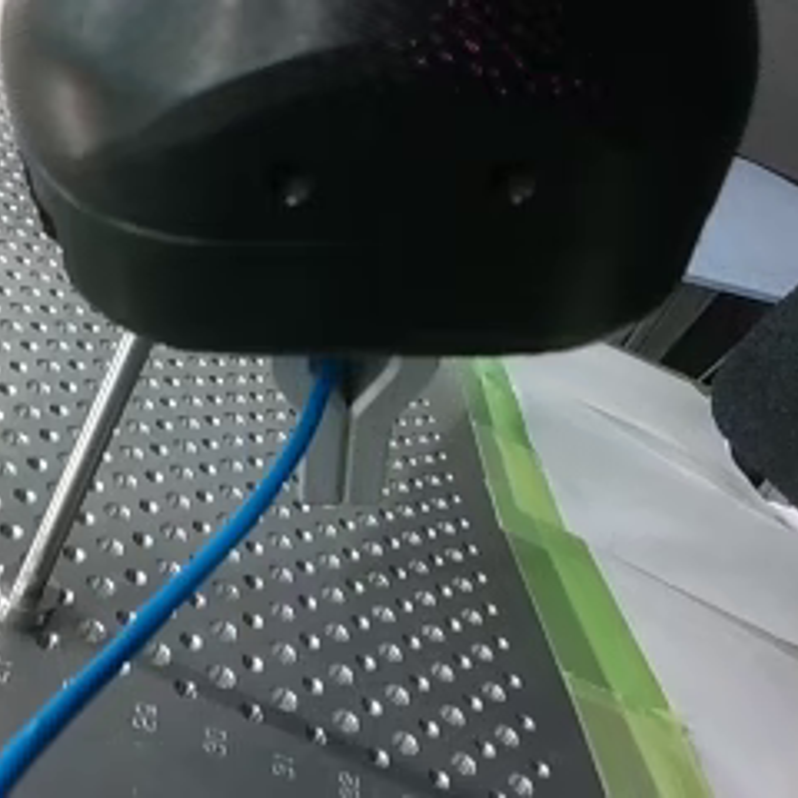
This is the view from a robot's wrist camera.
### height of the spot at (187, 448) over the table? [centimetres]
0.0 cm

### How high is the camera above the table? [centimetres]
18.5 cm

